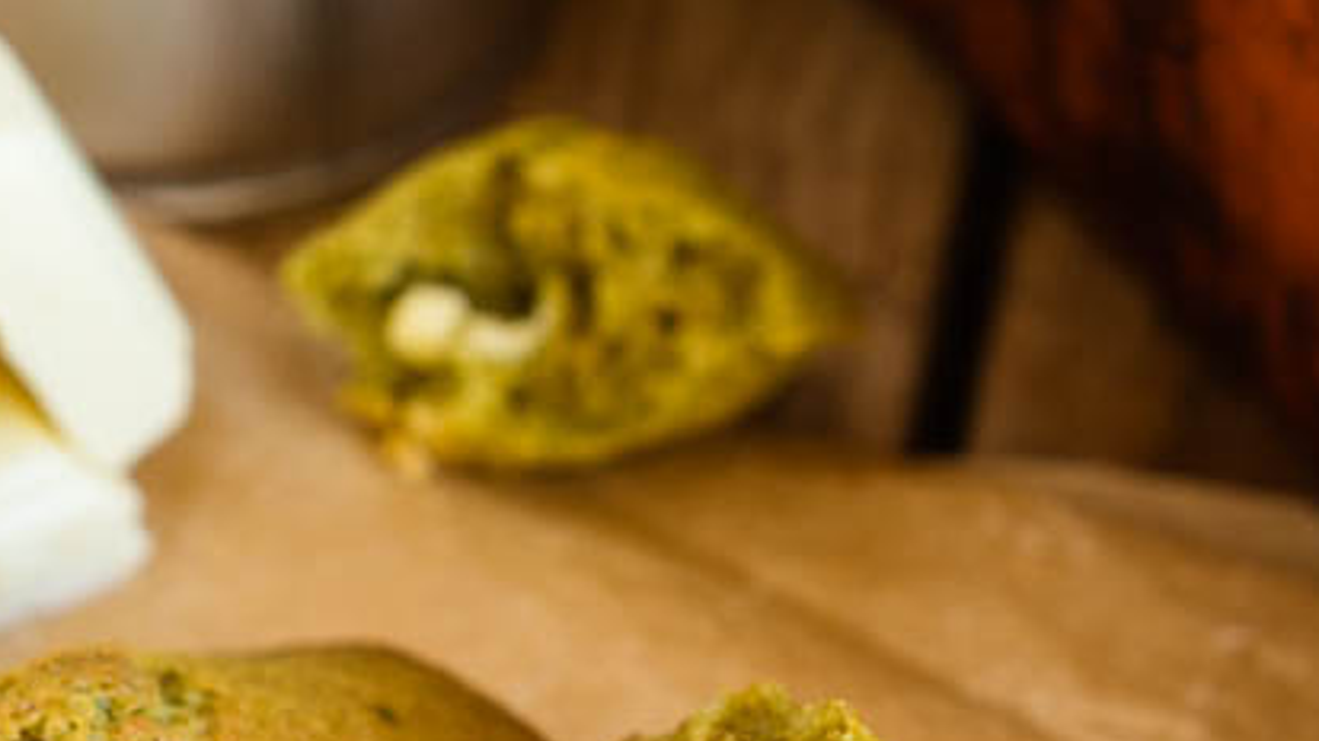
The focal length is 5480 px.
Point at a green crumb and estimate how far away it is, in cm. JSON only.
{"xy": [560, 298], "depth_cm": 43.6}
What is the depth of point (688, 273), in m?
0.434
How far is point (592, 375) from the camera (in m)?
0.436
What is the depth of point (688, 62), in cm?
47.9
